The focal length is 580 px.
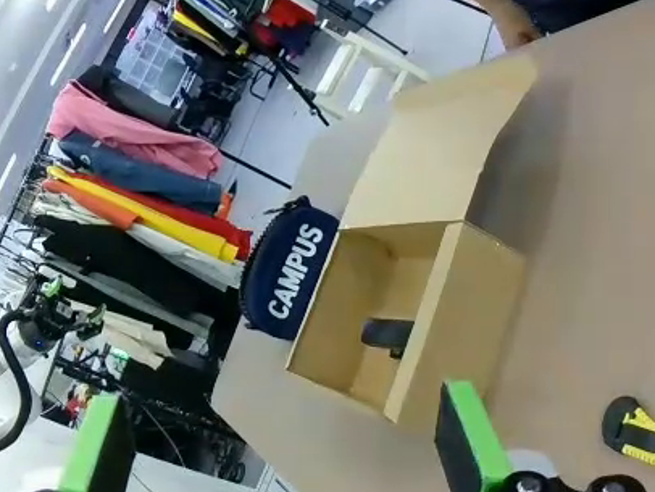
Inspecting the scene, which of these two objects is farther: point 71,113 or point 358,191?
point 71,113

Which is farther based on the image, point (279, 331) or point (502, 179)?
point (279, 331)

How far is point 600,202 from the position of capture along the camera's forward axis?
469mm

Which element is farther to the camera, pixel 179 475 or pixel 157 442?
pixel 157 442

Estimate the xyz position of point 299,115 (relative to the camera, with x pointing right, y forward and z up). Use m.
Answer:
(-0.205, 4.338, 0.981)

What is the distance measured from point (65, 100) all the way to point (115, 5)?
12.388ft

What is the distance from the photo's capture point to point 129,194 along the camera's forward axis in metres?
1.947

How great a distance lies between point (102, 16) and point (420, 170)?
544.6cm

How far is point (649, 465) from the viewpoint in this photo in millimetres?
331

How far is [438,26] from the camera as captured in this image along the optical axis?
2942 millimetres

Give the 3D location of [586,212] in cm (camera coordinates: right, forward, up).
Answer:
(22.7, 48.1, 2.8)

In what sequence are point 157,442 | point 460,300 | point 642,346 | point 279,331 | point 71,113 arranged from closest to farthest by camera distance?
point 642,346 → point 460,300 → point 279,331 → point 71,113 → point 157,442

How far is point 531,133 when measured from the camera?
1.939 ft

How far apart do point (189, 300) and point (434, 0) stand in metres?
2.202

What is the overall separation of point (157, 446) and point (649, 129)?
3507 millimetres

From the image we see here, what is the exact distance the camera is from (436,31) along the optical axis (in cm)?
294.3

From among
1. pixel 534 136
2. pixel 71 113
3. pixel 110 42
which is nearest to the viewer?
pixel 534 136

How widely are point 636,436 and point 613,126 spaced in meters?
0.276

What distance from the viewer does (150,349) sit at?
2.032 metres

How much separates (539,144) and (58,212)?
5.790 feet

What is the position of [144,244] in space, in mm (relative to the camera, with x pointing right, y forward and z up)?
(-633, 1969, 4)

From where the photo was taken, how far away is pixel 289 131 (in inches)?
170.08

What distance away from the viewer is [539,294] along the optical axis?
49.3cm
